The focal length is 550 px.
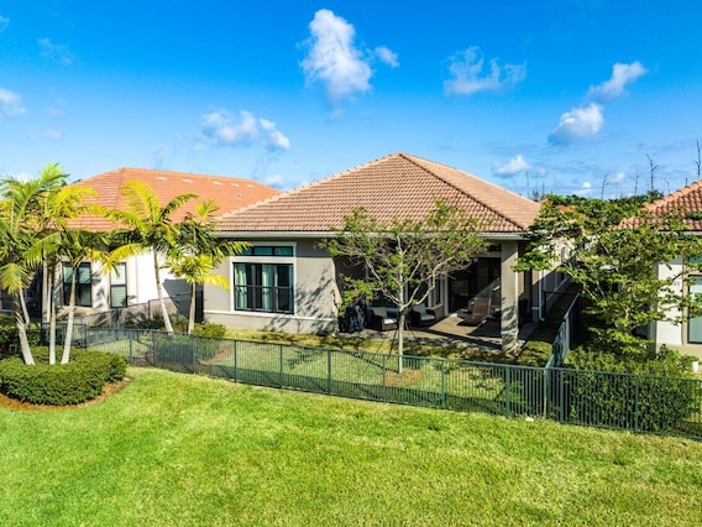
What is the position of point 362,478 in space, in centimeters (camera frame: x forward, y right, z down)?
(851, 18, 331)

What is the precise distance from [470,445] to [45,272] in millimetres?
10422

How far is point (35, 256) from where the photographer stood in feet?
38.6

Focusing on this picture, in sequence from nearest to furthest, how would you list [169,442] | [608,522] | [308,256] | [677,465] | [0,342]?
[608,522] → [677,465] → [169,442] → [0,342] → [308,256]

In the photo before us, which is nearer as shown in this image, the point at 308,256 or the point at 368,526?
the point at 368,526

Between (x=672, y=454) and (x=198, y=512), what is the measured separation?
24.5 feet

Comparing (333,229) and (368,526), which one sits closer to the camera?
(368,526)

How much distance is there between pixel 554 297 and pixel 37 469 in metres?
21.9

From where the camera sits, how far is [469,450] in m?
9.25

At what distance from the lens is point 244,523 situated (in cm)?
754

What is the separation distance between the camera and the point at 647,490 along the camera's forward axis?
7.85m

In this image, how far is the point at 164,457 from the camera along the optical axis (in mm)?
9567

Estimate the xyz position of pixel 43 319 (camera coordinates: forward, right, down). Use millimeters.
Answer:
(18168, -10016, 1835)

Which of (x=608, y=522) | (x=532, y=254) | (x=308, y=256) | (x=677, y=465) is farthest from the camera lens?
(x=308, y=256)

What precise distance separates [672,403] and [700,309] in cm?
244

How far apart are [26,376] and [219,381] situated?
401 cm

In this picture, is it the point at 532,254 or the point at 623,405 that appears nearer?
the point at 623,405

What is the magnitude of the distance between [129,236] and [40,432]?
7.64 meters

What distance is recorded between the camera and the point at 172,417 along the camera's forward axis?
443 inches

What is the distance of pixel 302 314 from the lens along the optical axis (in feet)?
61.7

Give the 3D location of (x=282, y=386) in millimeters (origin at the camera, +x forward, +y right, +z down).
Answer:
(12710, -1576, 2829)

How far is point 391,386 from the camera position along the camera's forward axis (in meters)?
11.7

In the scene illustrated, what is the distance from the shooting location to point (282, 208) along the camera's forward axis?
2041cm
